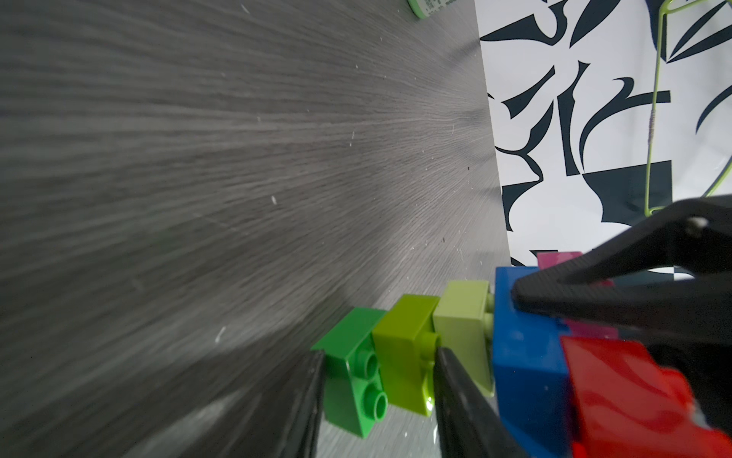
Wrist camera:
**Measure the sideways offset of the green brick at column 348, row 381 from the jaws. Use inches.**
0.3 inches left.

